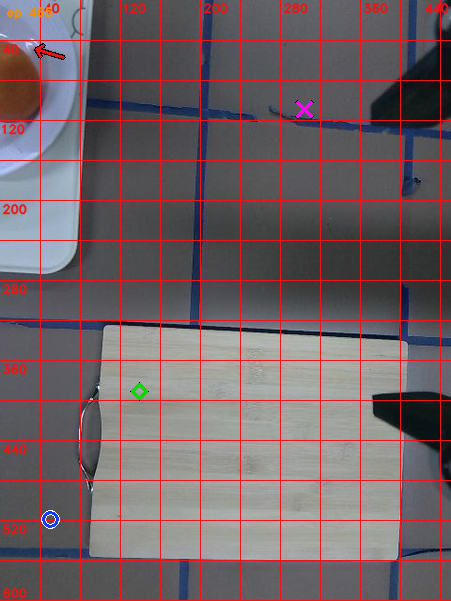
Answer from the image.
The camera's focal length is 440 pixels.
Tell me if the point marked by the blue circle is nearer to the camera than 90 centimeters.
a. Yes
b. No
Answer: a
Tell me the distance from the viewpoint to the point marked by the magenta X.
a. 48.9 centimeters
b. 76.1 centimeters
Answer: a
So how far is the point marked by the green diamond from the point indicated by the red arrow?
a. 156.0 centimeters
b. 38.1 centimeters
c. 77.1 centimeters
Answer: b
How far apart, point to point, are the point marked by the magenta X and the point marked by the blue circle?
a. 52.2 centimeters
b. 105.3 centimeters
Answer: a
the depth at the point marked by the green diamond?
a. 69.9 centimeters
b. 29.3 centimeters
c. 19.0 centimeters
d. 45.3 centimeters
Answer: d
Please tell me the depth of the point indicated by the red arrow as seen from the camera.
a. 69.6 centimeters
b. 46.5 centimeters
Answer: b
